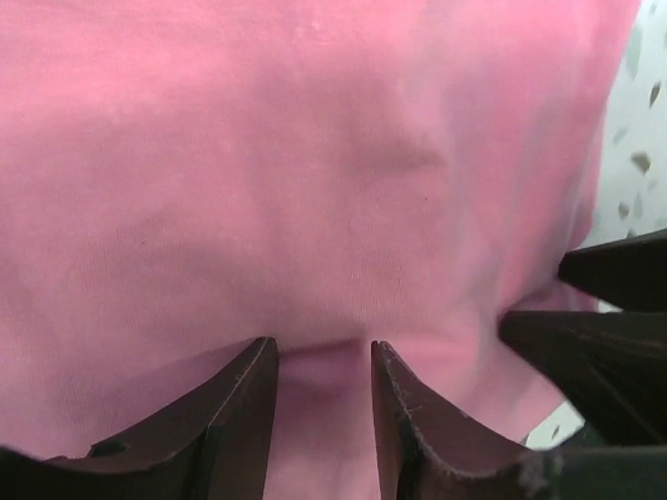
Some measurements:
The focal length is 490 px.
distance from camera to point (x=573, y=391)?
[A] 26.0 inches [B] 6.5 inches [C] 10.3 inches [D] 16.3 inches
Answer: B
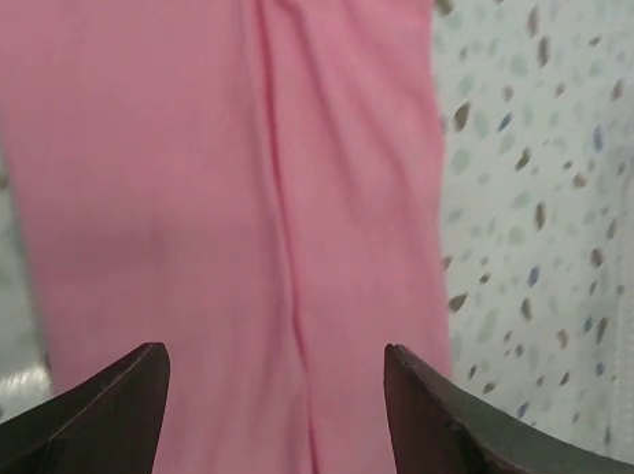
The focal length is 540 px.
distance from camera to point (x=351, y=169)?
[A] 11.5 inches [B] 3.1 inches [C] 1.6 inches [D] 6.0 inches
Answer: A
